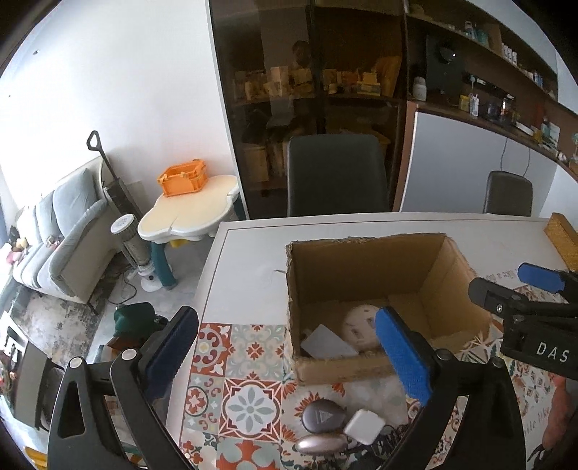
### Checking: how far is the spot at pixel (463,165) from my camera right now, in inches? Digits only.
31.5

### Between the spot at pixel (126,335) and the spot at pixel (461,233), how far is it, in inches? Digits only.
31.2

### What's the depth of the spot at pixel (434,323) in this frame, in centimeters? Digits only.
28.5

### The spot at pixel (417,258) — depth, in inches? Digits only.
11.0

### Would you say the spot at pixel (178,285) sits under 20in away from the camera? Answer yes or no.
No

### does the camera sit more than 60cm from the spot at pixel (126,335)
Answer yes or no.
No

